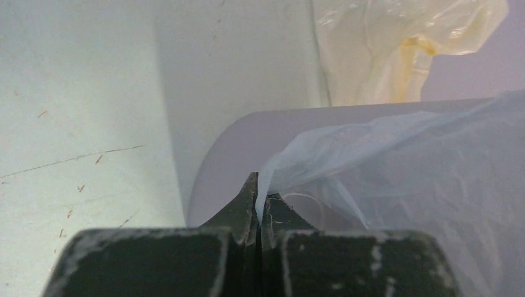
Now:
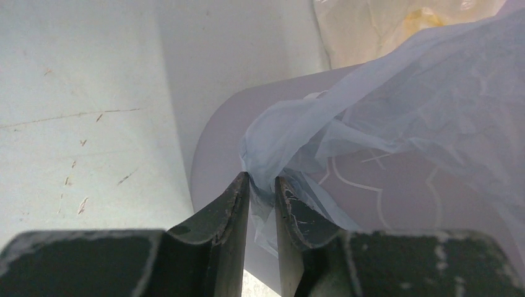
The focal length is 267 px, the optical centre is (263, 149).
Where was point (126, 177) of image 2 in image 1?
[126, 220]
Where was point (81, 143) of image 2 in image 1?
[78, 189]
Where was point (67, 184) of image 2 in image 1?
[62, 236]
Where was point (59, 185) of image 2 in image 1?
[52, 238]
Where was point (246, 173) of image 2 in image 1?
moved
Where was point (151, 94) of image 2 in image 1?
[154, 129]
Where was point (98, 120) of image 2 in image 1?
[97, 163]
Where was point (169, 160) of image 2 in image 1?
[171, 197]
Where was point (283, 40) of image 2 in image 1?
[285, 63]
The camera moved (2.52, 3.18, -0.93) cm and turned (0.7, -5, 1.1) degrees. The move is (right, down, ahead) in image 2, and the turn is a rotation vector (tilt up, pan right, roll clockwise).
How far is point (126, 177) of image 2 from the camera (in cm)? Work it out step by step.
Match in image 1: (126, 220)
Lens distortion: small
With the camera's turn undone = (126, 220) rotated by (-0.7, 5, -1.1) degrees = (155, 223)
Parallax in y = 223 − 177 = 46 px
Pixels from centre = 223 − 149 = 74 px
Depth = (focal length × move down − pixels from centre × move ahead) ÷ parallax = (267 × 3.18 − 74 × (-0.93)) ÷ 46 = (849.06 − (-68.82)) ÷ 46 = 917.88 ÷ 46 = 20.0 cm
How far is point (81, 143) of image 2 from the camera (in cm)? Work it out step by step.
Match in image 1: (78, 189)
Lens distortion: small
With the camera's turn undone = (78, 189) rotated by (-0.7, 5, -1.1) degrees = (111, 193)
Parallax in y = 193 − 143 = 50 px
Pixels from centre = 193 − 149 = 44 px
Depth = (focal length × move down − pixels from centre × move ahead) ÷ parallax = (267 × 3.18 − 44 × (-0.93)) ÷ 50 = (849.06 − (-40.92)) ÷ 50 = 889.98 ÷ 50 = 17.8 cm
